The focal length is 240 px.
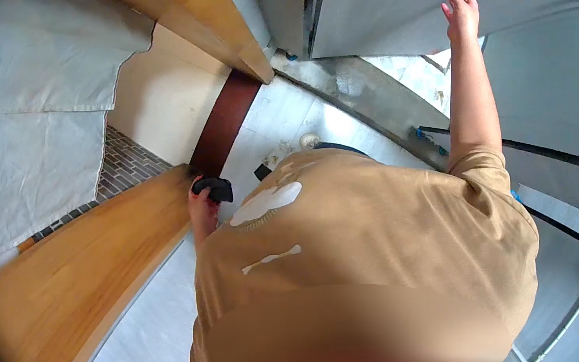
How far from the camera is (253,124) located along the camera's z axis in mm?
1252

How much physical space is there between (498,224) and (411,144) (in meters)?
1.06

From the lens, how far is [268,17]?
2.334 feet

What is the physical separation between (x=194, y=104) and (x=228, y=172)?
1.560 feet

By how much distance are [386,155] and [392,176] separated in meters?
1.12

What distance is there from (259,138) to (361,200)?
1.12 meters

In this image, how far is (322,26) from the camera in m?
0.54

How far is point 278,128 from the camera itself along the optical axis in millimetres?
1271

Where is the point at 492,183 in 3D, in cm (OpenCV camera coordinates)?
(22.1, 0.6, 19.5)

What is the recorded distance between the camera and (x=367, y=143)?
124.7 cm

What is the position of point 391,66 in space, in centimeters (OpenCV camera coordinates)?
(48.0, -54.8, 98.6)

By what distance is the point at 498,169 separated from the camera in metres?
0.21

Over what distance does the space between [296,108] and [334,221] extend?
1.11 meters

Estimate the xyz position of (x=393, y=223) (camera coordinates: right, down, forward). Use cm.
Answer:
(8.6, 3.7, 18.7)

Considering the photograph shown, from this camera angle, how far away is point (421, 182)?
0.21m

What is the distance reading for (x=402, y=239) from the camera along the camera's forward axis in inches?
6.91

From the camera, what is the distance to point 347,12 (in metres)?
0.47
